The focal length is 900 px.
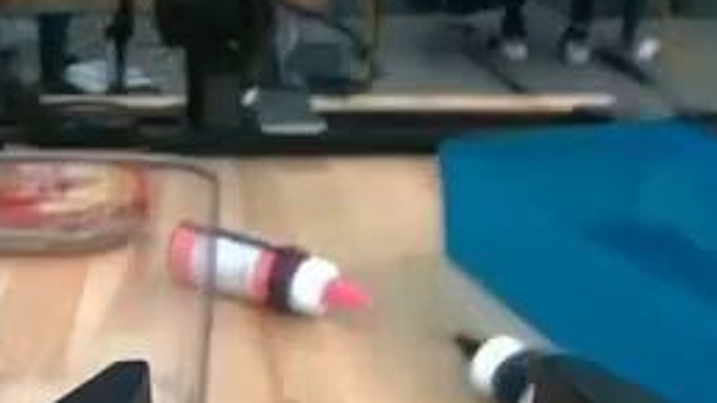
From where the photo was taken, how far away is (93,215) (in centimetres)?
57.5

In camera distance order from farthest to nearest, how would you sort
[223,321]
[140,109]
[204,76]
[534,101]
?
[534,101], [140,109], [204,76], [223,321]

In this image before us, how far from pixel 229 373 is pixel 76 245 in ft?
0.58

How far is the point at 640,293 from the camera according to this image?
0.41 meters

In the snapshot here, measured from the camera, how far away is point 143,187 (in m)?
0.63

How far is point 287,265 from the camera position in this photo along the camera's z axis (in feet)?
1.57

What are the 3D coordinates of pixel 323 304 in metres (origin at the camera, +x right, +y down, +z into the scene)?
(-0.019, 0.054, 0.474)

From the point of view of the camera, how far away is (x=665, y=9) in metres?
4.64

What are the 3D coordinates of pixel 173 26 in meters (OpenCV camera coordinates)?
(-0.141, -0.132, 0.679)

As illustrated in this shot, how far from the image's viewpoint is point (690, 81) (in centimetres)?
434.3

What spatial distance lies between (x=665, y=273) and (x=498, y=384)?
0.21 meters

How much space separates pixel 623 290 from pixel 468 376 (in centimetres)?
8.4

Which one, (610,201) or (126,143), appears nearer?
(610,201)

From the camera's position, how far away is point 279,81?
32.42 inches

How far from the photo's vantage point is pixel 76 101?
0.76 meters

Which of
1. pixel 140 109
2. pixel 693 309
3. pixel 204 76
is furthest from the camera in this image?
pixel 140 109

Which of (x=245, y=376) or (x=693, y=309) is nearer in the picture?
(x=693, y=309)

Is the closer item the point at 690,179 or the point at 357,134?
the point at 690,179

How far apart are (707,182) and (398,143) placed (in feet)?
0.80

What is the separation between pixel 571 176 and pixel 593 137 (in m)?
0.03

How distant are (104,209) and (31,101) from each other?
163 mm

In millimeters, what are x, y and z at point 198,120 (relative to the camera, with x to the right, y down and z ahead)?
(-128, -64, 715)

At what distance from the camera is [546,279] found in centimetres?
47.2
